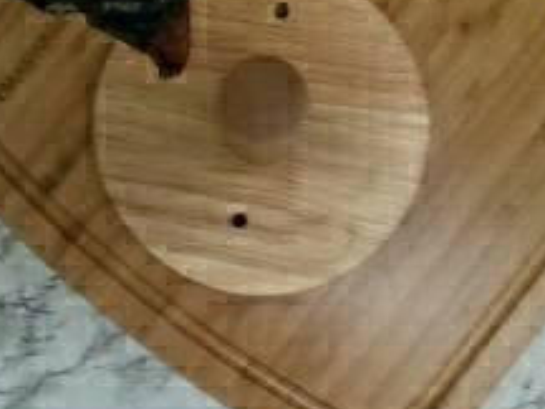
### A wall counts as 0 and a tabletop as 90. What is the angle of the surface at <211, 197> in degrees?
88

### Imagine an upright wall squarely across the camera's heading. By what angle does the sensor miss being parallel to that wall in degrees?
86

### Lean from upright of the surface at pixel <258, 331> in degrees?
88

